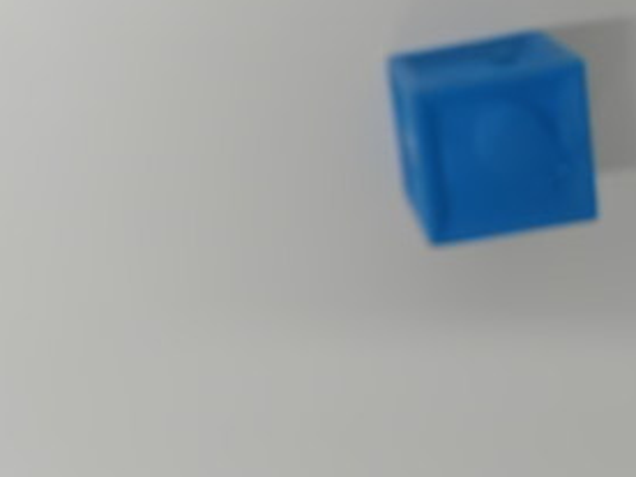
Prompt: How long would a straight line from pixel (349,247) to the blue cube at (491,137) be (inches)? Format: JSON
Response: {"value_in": 3.2}

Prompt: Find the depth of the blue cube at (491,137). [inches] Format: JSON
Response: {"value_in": 14.6}

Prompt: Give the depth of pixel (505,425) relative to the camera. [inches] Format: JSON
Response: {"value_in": 18.0}

